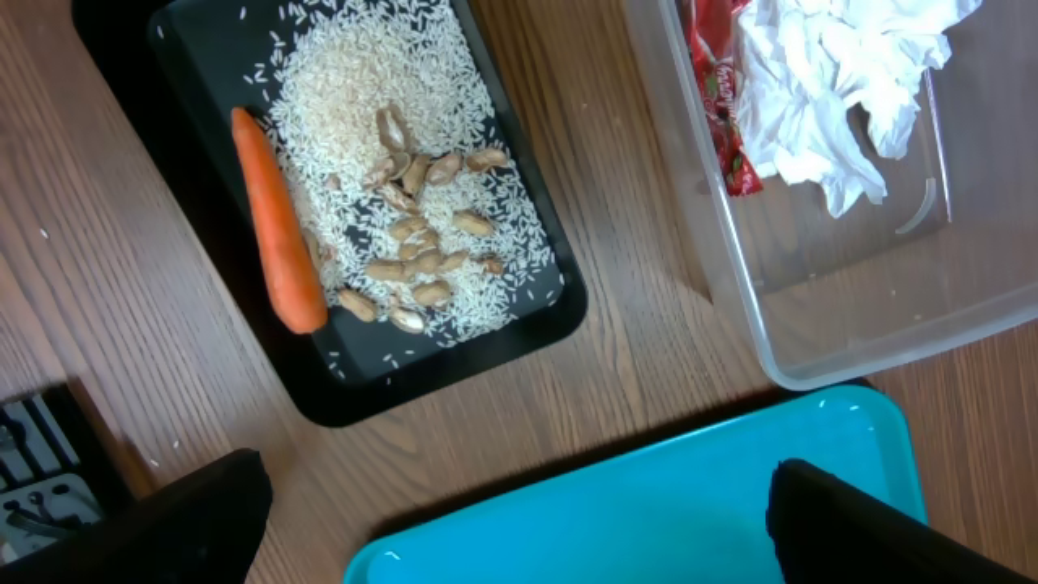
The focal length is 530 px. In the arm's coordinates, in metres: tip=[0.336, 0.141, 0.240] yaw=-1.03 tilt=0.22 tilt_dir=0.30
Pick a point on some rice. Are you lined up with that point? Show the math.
Rice: pixel (380, 55)
Spot straight below the gripper: (500, 255)
Offset right in the image ≈ -0.067 m
Offset up in the image ≈ 0.115 m
Image right, in the arm's axes = (cos(yaw), sin(yaw)) = (cos(-1.03), sin(-1.03)) = (0.515, -0.857)
Image up, in the arm's axes = (-sin(yaw), cos(yaw)) = (0.857, 0.515)
Move = offset right × image right + offset up × image up = -0.067 × (0.515, -0.857) + 0.115 × (0.857, 0.515) = (0.064, 0.117) m
Target = tip + move = (0.336, 0.141) + (0.064, 0.117) = (0.400, 0.258) m
Distance to move = √(0.064² + 0.117²) = 0.133 m
Lined up (within 0.02 m)? 0.133 ≥ 0.02, so no
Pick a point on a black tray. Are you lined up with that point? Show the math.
Black tray: pixel (185, 135)
Spot straight below the gripper: (500, 255)
Offset right in the image ≈ -0.182 m
Offset up in the image ≈ 0.072 m
Image right, in the arm's axes = (cos(yaw), sin(yaw)) = (cos(-1.03), sin(-1.03)) = (0.515, -0.857)
Image up, in the arm's axes = (-sin(yaw), cos(yaw)) = (0.857, 0.515)
Move = offset right × image right + offset up × image up = -0.182 × (0.515, -0.857) + 0.072 × (0.857, 0.515) = (-0.032, 0.193) m
Target = tip + move = (0.336, 0.141) + (-0.032, 0.193) = (0.304, 0.334) m
Distance to move = √((-0.032)² + 0.193²) = 0.196 m
Lined up (within 0.02 m)? 0.196 ≥ 0.02, so no
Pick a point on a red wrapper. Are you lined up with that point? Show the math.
Red wrapper: pixel (701, 23)
Spot straight below the gripper: (500, 255)
Offset right in the image ≈ 0.105 m
Offset up in the image ≈ 0.128 m
Image right, in the arm's axes = (cos(yaw), sin(yaw)) = (cos(-1.03), sin(-1.03)) = (0.515, -0.857)
Image up, in the arm's axes = (-sin(yaw), cos(yaw)) = (0.857, 0.515)
Move = offset right × image right + offset up × image up = 0.105 × (0.515, -0.857) + 0.128 × (0.857, 0.515) = (0.164, -0.024) m
Target = tip + move = (0.336, 0.141) + (0.164, -0.024) = (0.500, 0.117) m
Distance to move = √(0.164² + (-0.024)²) = 0.166 m
Lined up (within 0.02 m)? 0.166 ≥ 0.02, so no
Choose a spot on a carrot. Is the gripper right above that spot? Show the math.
Carrot: pixel (294, 289)
Spot straight below the gripper: (500, 255)
Offset right in the image ≈ -0.121 m
Offset up in the image ≈ -0.016 m
Image right, in the arm's axes = (cos(yaw), sin(yaw)) = (cos(-1.03), sin(-1.03)) = (0.515, -0.857)
Image up, in the arm's axes = (-sin(yaw), cos(yaw)) = (0.857, 0.515)
Move = offset right × image right + offset up × image up = -0.121 × (0.515, -0.857) + (-0.016) × (0.857, 0.515) = (-0.076, 0.095) m
Target = tip + move = (0.336, 0.141) + (-0.076, 0.095) = (0.260, 0.236) m
Distance to move = √((-0.076)² + 0.095²) = 0.122 m
Lined up (within 0.02 m)? 0.122 ≥ 0.02, so no
